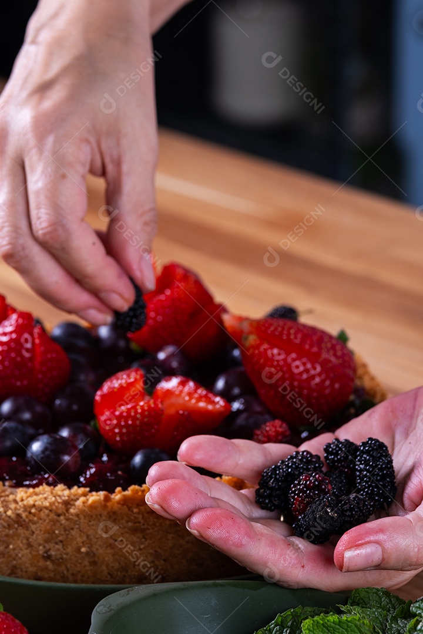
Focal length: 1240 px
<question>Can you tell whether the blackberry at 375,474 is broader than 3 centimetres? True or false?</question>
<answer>False</answer>
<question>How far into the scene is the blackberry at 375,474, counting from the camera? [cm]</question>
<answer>46.7 centimetres</answer>
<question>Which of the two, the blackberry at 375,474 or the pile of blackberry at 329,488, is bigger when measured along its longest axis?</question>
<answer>The pile of blackberry</answer>
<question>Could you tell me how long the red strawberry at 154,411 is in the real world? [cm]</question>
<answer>5.6 centimetres</answer>
